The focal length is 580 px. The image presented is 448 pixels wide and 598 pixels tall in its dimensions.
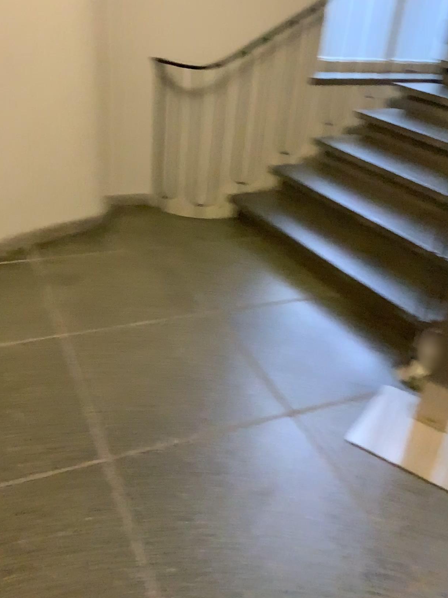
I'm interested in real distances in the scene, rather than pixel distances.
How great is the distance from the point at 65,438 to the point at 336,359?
1155 millimetres

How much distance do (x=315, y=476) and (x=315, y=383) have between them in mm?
490

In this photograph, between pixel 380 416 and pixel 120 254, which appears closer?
pixel 380 416

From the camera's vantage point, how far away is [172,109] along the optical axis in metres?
3.60

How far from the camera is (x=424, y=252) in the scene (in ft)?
9.24

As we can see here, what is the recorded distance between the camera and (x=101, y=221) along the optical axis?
3454 millimetres

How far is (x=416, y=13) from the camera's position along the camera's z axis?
12.6ft

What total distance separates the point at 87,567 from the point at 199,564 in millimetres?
291

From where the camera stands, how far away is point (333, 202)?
129 inches

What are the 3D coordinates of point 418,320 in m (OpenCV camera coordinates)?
(0.85, 0.09, 2.56)

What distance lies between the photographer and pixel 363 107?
4.12m

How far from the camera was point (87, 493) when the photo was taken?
1722 millimetres

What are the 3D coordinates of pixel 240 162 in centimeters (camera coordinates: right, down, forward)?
(12, -95, 399)

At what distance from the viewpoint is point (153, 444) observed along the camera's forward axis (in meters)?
1.93

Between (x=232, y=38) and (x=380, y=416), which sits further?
(x=232, y=38)

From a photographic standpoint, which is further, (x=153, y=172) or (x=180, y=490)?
(x=153, y=172)

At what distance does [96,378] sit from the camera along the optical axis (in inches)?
86.0

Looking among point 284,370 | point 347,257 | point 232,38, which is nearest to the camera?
point 284,370

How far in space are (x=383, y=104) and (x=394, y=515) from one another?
309 cm

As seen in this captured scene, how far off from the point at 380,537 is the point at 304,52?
10.3ft

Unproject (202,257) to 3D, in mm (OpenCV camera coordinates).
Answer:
(-118, -227, 3182)

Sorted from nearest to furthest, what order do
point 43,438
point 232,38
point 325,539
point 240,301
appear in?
1. point 325,539
2. point 43,438
3. point 240,301
4. point 232,38

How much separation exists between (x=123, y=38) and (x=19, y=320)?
179cm
